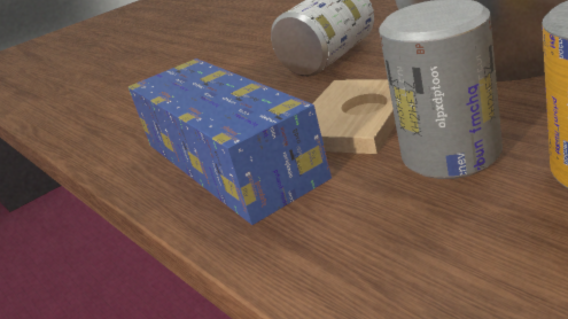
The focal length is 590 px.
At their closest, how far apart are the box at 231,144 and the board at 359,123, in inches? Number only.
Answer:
0.2
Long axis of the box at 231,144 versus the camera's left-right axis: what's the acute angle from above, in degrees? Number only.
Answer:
57
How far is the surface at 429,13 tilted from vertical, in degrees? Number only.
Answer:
90
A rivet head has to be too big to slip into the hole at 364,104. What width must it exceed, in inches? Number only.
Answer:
1.6
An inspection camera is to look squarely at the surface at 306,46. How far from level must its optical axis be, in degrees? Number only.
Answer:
0
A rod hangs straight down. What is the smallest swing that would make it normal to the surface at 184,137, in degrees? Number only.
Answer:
90
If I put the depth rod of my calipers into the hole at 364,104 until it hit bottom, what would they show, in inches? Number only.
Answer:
0.4
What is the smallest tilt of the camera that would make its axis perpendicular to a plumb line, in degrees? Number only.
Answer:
28
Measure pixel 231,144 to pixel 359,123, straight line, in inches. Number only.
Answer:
5.2
